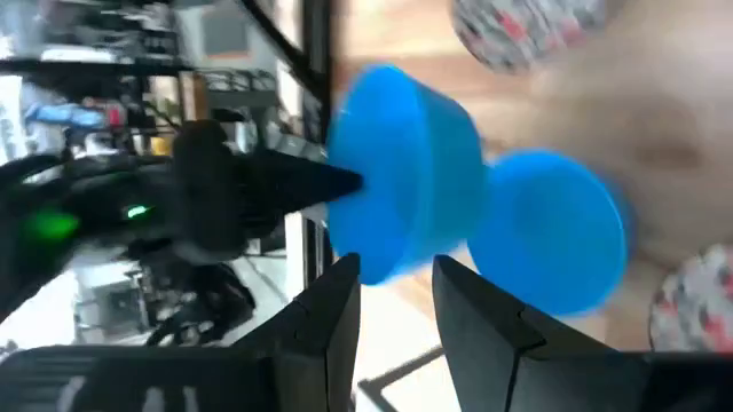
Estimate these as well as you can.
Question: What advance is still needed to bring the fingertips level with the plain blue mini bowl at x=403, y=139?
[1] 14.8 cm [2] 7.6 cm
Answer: 1

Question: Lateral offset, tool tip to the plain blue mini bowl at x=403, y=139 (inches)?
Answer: right by 0.5 in

